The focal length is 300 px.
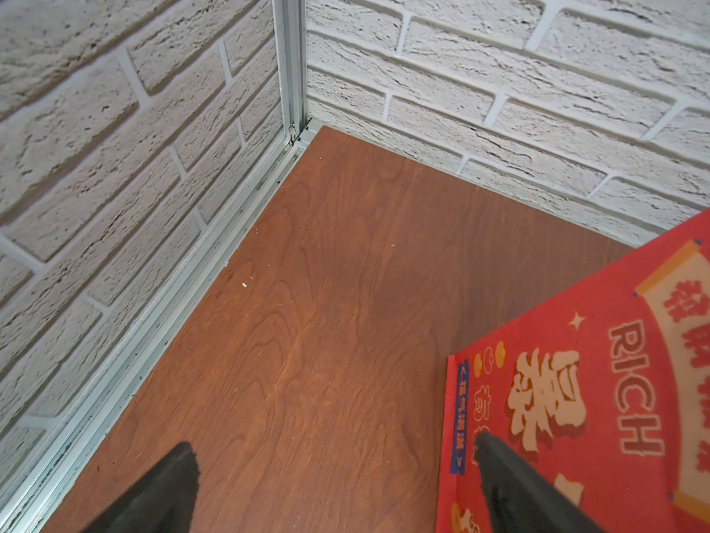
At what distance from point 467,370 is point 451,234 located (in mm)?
198

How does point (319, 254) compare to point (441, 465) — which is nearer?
point (441, 465)

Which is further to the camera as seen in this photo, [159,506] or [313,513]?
[313,513]

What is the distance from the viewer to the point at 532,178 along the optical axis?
18.98 inches

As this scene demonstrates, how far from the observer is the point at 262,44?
0.408 meters

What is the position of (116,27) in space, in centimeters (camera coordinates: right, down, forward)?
(-18.4, -17.3, 23.0)

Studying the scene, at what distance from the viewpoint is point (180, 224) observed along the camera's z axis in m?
0.384

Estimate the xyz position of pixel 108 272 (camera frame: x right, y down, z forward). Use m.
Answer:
(-0.257, 0.006, 0.305)

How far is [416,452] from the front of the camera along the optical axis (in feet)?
1.026

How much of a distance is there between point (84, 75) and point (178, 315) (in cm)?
23.9

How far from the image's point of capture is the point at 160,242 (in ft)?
1.189

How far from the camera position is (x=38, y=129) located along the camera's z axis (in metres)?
0.206

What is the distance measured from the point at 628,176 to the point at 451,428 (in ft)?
1.308

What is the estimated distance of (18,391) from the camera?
0.846 feet

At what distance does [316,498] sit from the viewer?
0.933 feet

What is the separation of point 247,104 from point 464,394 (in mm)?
438

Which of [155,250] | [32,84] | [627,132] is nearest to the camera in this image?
[32,84]

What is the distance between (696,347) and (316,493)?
0.293 m

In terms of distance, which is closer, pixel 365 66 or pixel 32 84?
pixel 32 84

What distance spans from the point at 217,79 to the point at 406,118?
276 mm

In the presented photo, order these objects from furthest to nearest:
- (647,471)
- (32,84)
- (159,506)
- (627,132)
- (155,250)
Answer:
(627,132), (155,250), (32,84), (647,471), (159,506)

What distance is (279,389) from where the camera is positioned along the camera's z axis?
12.74 inches

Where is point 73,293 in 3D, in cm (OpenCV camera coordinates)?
(-26.7, 2.3, 27.6)
